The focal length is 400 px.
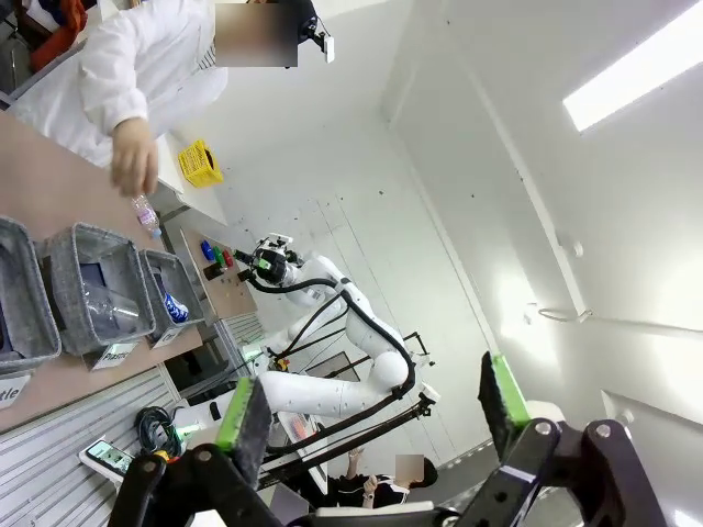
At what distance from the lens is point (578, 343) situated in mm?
2428

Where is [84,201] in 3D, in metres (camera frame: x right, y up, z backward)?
(-0.648, 0.167, -0.804)

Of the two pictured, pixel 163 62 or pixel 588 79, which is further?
pixel 588 79

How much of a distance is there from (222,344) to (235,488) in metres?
2.333

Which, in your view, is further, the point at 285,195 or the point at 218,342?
the point at 285,195

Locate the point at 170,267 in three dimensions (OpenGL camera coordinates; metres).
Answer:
(-0.571, 0.010, -1.175)

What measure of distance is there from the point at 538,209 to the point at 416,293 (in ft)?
6.895

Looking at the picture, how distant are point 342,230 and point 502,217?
72.68 inches

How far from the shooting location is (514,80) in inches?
74.78

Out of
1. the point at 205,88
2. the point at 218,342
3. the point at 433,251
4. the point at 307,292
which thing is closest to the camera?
the point at 205,88

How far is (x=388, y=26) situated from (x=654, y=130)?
2.105m

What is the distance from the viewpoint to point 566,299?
2.383 m

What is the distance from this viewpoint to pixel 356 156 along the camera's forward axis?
4.158m

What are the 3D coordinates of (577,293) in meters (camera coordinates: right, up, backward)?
(1.420, -0.146, -2.217)

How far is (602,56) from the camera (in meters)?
1.250

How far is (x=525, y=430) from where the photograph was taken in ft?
0.315

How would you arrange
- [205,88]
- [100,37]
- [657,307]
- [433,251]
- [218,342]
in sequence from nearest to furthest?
[100,37] → [205,88] → [657,307] → [218,342] → [433,251]

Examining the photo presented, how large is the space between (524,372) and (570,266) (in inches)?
69.56

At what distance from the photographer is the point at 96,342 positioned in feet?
1.826

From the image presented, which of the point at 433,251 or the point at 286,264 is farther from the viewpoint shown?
the point at 433,251

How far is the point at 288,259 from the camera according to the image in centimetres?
122.0

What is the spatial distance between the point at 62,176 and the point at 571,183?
7.157ft

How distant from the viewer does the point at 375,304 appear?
415.6 centimetres
